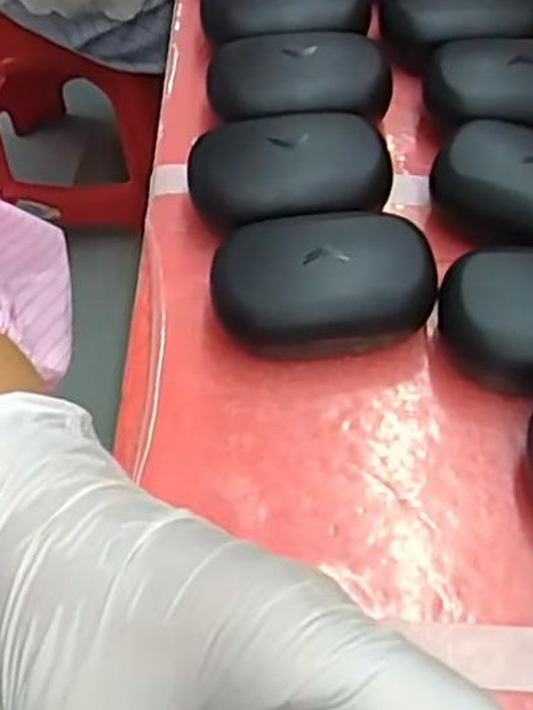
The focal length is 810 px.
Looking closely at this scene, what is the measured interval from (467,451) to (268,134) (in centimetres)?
15.7

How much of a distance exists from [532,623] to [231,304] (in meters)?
0.151

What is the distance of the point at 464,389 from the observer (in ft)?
1.011

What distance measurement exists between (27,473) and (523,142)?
246 mm

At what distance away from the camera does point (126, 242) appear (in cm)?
133.2

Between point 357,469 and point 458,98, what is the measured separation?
18.1 cm

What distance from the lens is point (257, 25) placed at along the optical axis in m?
0.398

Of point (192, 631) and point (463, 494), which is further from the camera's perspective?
point (463, 494)

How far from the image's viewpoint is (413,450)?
296mm

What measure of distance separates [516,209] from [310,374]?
0.108m

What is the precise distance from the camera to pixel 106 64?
1.056 m

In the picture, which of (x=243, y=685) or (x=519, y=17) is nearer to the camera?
(x=243, y=685)

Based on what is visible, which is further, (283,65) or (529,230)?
(283,65)

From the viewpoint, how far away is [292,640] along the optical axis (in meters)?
0.156

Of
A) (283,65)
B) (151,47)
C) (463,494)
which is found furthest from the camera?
(151,47)

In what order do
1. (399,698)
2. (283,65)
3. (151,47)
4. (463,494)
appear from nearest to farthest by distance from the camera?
(399,698) < (463,494) < (283,65) < (151,47)

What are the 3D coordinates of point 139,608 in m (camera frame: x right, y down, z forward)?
(-0.025, 0.050, 0.164)

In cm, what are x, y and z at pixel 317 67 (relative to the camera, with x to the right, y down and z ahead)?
(2.4, -13.6, 37.7)

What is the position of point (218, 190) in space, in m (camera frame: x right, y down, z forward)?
(-0.020, -0.069, 0.339)

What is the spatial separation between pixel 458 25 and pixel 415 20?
0.021 meters

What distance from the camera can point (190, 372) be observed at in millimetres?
321

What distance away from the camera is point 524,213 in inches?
12.66

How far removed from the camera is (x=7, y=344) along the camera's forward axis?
0.253m
